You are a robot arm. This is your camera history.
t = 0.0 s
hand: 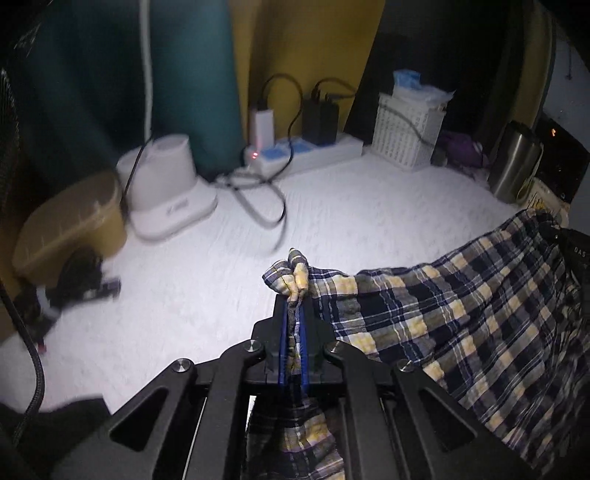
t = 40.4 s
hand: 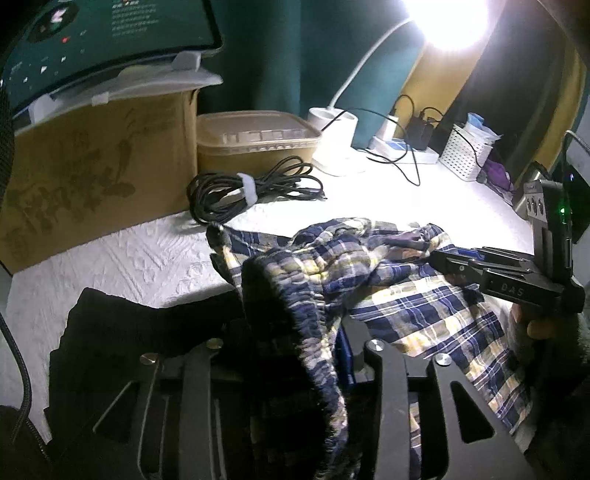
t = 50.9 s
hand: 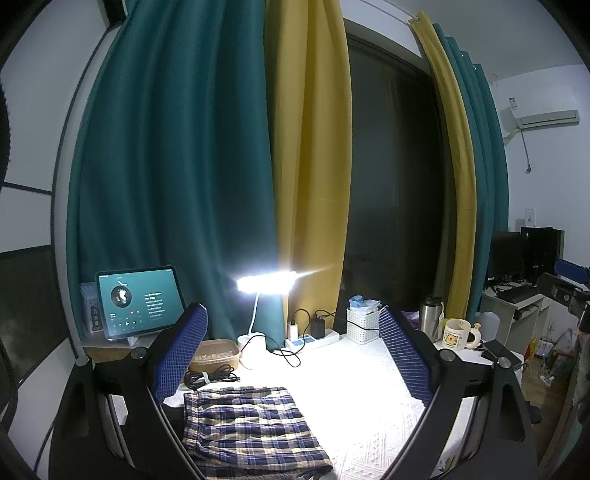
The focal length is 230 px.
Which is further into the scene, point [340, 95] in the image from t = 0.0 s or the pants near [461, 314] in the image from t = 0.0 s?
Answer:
Point [340, 95] in the image from t = 0.0 s
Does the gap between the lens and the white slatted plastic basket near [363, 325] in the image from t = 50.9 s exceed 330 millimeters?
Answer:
Yes
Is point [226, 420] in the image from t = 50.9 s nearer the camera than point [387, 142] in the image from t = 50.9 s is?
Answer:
Yes
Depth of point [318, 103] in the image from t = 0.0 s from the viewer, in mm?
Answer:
Around 270 millimeters
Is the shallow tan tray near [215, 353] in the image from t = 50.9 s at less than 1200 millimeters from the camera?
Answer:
Yes
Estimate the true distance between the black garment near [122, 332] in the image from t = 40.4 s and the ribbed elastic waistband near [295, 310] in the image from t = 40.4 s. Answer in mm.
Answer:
Around 108 millimeters
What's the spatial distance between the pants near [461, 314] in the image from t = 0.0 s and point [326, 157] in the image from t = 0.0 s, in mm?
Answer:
Around 269 millimeters
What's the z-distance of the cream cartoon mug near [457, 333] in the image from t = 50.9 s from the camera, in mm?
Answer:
Around 538 millimeters
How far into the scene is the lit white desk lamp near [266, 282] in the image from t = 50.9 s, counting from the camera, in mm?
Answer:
Around 525 millimeters
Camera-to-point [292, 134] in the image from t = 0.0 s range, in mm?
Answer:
Around 316 millimeters
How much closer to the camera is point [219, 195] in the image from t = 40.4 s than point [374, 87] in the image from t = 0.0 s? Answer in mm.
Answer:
93 millimeters
